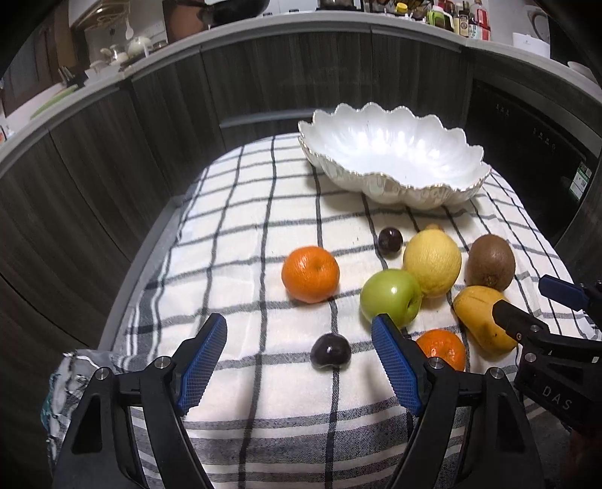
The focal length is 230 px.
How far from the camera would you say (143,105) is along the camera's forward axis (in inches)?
25.76

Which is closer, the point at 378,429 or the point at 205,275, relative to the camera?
the point at 378,429

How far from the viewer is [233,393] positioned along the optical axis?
5.87 inches

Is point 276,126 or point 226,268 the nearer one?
point 226,268

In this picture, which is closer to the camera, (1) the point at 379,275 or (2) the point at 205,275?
(1) the point at 379,275

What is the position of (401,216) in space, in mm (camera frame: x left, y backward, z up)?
(-126, -260, 47)

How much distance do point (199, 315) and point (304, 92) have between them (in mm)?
800

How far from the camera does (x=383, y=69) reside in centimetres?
56.8

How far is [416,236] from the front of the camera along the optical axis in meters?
0.18

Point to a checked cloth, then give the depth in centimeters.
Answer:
(244, 226), 26.8 centimeters

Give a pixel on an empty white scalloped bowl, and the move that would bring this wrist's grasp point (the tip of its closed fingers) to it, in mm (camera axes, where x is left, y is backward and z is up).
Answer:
(376, 176), offset (-74, -72, 109)

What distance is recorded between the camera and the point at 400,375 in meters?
0.07

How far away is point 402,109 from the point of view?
346 millimetres

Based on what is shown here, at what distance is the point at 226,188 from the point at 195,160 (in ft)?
2.44

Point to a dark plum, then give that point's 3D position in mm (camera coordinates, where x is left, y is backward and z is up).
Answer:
(331,352), at (-22, -147, -66)

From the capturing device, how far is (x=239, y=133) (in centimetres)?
80.8

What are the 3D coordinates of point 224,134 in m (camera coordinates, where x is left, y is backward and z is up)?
(0.298, -0.808, 0.485)

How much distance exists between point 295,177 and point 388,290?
237mm

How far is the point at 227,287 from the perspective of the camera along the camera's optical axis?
21.4 centimetres

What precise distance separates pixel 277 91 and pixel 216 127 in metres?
0.28
